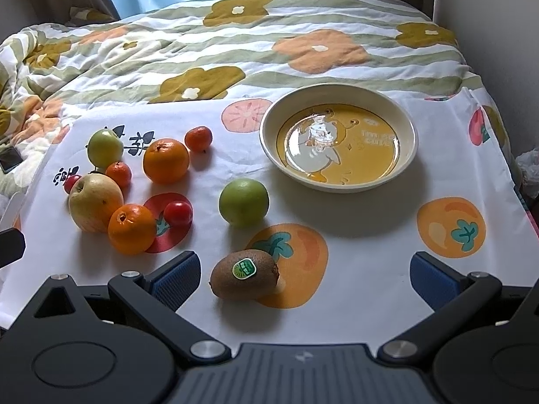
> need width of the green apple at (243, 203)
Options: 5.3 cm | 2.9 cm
5.3 cm
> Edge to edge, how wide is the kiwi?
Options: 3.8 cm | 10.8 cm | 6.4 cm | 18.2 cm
6.4 cm
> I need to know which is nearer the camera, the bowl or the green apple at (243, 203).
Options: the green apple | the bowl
the green apple
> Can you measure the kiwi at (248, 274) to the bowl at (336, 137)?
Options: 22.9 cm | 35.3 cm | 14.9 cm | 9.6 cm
22.9 cm
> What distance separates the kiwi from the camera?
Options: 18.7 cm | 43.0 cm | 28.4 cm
28.4 cm
